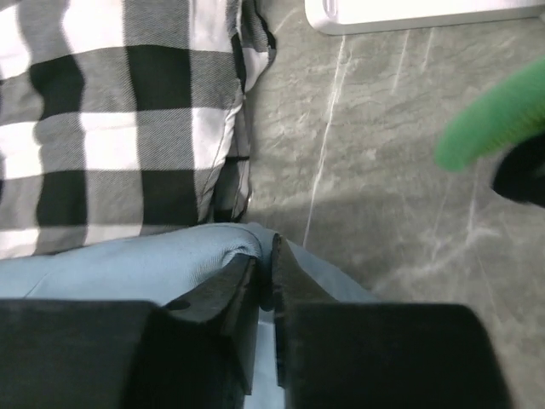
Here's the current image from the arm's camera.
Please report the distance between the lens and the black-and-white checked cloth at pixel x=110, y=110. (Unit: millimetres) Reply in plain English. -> Estimated at 220 mm.
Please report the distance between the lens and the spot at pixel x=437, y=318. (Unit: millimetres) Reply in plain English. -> Estimated at 33 mm.
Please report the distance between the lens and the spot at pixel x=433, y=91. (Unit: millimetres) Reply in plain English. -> Estimated at 242 mm.
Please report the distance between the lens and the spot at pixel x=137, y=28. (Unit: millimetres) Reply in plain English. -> Estimated at 207 mm.
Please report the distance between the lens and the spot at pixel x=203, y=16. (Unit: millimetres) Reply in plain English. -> Estimated at 215 mm.
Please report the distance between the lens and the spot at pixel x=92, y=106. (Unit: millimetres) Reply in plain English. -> Estimated at 221 mm.
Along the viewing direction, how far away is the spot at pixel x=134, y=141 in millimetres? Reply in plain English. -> Approximately 223 mm.
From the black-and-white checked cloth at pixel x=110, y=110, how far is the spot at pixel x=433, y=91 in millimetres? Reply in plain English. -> Straight line: 225 mm.
